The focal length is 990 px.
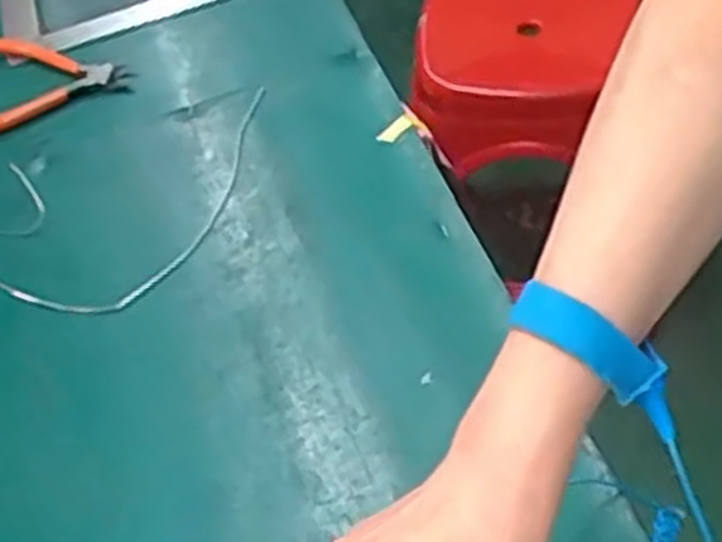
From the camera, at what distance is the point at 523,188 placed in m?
1.774

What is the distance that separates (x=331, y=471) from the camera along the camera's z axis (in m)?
0.522

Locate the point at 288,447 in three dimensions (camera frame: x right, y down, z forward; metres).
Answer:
(-0.039, 0.096, 0.536)

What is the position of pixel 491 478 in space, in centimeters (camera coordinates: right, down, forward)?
(4.7, 7.4, 35.4)

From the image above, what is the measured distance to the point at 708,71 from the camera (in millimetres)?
356

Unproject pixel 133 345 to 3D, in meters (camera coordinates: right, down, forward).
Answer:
(-0.138, 0.045, 0.596)

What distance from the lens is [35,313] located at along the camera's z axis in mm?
629

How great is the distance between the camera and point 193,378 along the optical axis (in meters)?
0.569

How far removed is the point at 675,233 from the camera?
36.3cm

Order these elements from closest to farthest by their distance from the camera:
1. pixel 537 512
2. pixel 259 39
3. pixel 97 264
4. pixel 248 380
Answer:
pixel 537 512 → pixel 248 380 → pixel 97 264 → pixel 259 39

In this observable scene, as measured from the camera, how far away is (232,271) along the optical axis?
63.1 centimetres

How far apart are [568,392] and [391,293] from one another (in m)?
0.254

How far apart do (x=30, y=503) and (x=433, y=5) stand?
0.972 meters

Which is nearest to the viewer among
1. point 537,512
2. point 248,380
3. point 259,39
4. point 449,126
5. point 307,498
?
point 537,512

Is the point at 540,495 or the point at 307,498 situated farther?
the point at 307,498

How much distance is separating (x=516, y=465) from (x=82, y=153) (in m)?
0.451

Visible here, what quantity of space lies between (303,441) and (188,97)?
32.8 centimetres

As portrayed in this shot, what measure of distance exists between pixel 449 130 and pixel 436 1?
21.2 cm

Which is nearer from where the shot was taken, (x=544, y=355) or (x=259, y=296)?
(x=544, y=355)

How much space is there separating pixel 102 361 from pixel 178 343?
0.157ft

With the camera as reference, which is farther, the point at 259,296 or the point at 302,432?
the point at 259,296

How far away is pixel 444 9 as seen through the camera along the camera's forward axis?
51.92 inches

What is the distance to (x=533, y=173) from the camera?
178.2 cm
